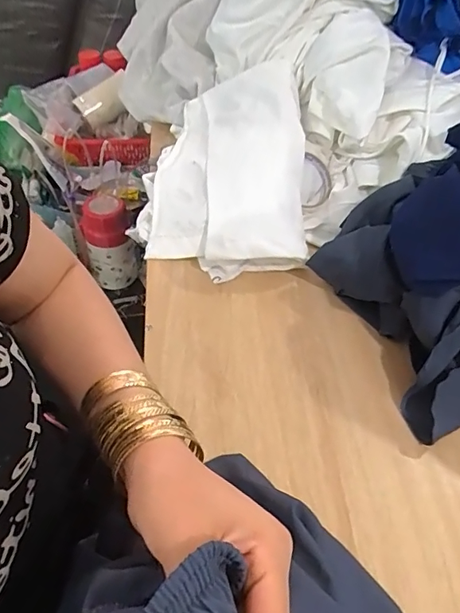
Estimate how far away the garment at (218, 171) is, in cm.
64.1
